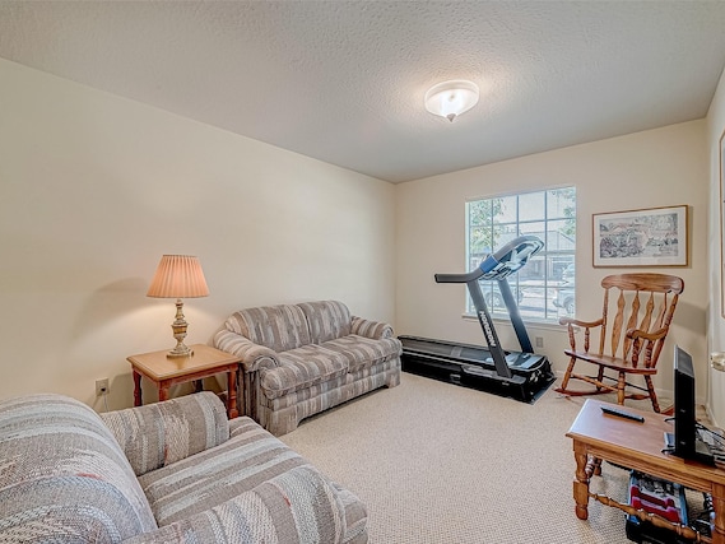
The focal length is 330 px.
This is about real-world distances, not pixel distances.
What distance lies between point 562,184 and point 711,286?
1.51m

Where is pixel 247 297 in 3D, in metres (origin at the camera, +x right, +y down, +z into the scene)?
(-1.12, 0.25, 3.19)

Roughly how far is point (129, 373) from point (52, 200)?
51.6 inches

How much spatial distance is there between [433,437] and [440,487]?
1.76 feet

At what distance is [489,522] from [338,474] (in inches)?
32.9

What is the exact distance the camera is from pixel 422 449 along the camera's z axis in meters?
2.22

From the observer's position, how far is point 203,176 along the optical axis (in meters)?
2.86

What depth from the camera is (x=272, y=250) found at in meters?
3.39

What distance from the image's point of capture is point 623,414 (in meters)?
1.75

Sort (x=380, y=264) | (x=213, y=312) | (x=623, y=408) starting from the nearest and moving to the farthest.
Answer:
(x=623, y=408), (x=213, y=312), (x=380, y=264)

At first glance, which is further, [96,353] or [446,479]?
[96,353]

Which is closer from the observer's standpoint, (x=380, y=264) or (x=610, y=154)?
(x=610, y=154)

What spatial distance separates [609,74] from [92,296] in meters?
3.80

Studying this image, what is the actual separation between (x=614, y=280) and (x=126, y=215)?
4.19m

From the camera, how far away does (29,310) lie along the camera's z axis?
2070 mm

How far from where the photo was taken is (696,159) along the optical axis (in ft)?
9.44

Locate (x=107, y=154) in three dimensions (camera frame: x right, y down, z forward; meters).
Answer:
(-1.85, -0.85, 2.36)

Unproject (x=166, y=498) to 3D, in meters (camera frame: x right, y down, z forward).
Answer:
(-0.67, 0.78, 1.12)

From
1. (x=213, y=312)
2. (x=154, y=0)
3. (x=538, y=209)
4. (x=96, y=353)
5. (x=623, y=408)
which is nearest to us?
(x=154, y=0)

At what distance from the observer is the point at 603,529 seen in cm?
153

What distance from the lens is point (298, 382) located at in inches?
97.2

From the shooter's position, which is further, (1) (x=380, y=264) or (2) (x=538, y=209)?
(1) (x=380, y=264)

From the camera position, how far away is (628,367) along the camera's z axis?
267cm
